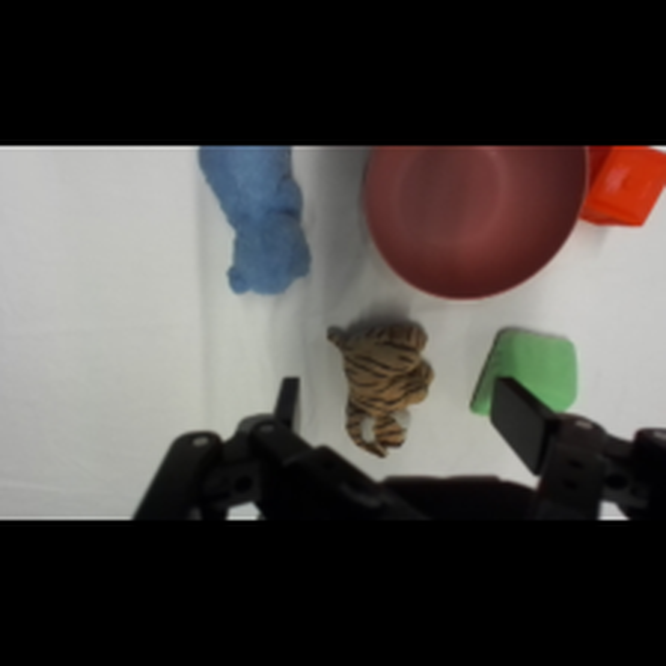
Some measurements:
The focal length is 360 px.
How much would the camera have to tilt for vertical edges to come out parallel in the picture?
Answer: 74 degrees
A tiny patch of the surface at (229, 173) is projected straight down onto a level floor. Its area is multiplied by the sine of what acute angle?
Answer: 73 degrees
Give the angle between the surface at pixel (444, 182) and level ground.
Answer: 2 degrees
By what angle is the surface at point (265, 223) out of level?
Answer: 42 degrees
